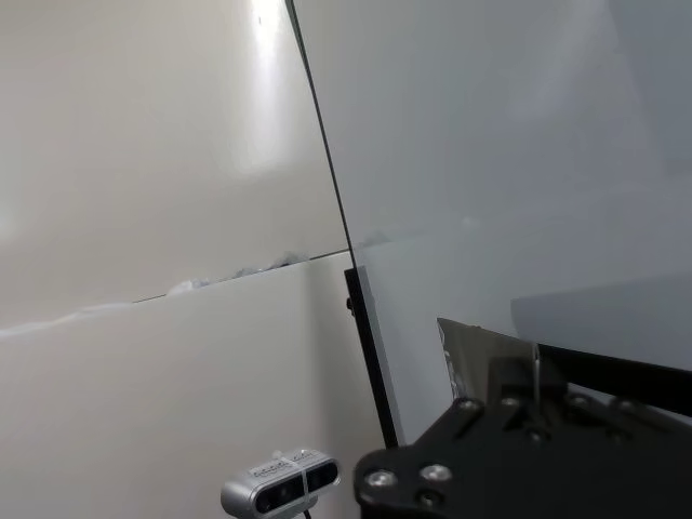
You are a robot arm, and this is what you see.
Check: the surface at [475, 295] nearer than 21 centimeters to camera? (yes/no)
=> No
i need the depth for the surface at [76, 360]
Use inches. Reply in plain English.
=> The surface at [76, 360] has a depth from the camera of 42.0 inches.
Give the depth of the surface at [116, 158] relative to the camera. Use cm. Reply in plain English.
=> The surface at [116, 158] appears at a camera distance of 125.8 centimeters.
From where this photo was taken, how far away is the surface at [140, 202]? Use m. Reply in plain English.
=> From the viewpoint of this photo, the surface at [140, 202] is 1.240 meters away.
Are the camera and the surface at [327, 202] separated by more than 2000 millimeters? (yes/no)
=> No
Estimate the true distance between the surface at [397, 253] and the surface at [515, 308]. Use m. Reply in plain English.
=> Taking depth into account, the surface at [397, 253] and the surface at [515, 308] are 0.277 meters apart.
